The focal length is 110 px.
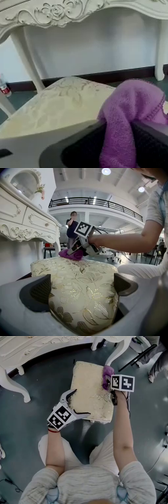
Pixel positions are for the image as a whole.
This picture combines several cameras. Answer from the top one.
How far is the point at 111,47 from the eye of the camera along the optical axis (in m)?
0.711

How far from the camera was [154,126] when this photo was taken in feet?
0.273

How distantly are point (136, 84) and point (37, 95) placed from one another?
18.2 cm

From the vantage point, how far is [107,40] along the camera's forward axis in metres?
0.683

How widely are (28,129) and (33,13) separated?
0.913 ft

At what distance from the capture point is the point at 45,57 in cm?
84.0

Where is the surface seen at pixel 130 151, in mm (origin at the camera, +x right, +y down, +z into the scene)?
(39, 65, 95)

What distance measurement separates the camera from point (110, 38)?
0.672m

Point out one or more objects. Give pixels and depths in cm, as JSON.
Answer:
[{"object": "cloth", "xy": [121, 164], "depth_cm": 9.3}, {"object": "seat", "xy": [54, 100], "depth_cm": 19.8}]

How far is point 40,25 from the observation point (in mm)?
294

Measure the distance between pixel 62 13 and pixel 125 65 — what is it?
636mm

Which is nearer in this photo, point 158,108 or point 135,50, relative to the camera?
point 158,108

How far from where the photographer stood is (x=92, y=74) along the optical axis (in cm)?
87.0

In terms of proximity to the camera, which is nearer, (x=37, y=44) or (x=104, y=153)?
(x=104, y=153)

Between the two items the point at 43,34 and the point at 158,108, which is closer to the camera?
the point at 158,108

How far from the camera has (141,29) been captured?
1.944 feet

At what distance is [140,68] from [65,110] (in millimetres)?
763
